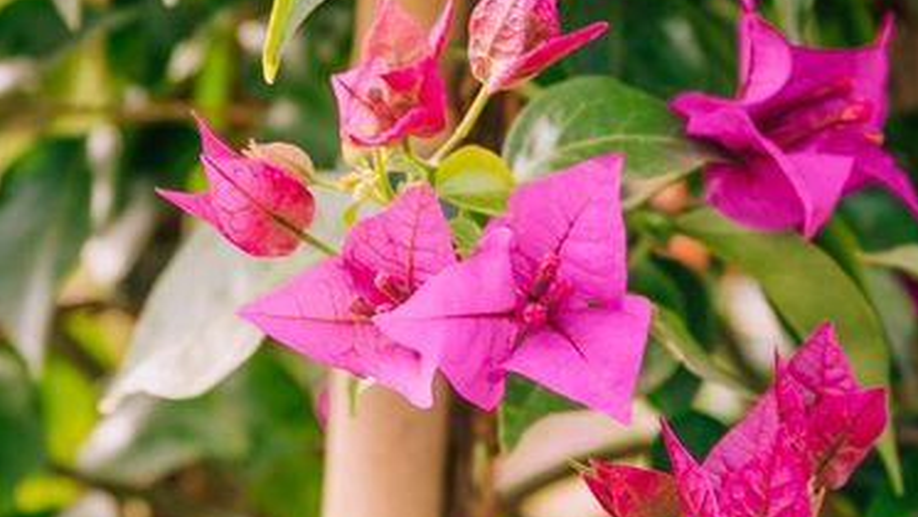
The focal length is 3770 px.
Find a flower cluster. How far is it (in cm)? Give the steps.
Pixel: (412, 230)
Opposite edges: (203, 126), (633, 387)
Apparent size = √((633 − 203)² + (387 − 126)²) = 503 px
Physical size ≈ 9.8 cm
Depth = focal length × physical size ÷ apparent size = 3770 × 9.8 ÷ 503 = 73.5 cm
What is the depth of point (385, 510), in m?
0.873
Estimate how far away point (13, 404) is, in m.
1.004
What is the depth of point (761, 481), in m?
0.735
